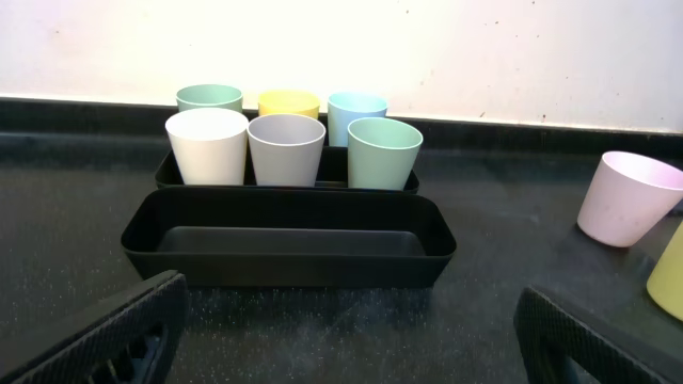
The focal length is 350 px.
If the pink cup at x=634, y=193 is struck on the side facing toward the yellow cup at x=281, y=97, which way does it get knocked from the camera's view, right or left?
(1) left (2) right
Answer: (2) right
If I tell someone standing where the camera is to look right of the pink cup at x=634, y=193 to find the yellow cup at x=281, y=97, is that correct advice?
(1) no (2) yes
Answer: (1) no
